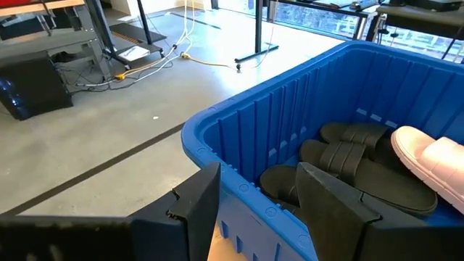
The side of the gripper that the black slide located at column 399, row 189 is on is the right.
The lateral offset of the curved strap located at column 342, row 155 from the gripper fingertips is 18 cm right.
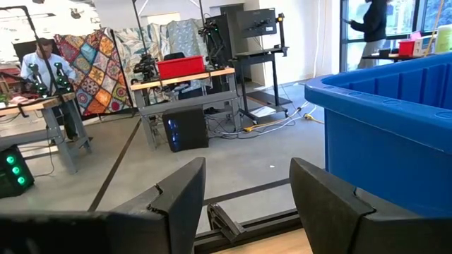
The side of the gripper that the bin located at column 410, row 87 is on is the right.
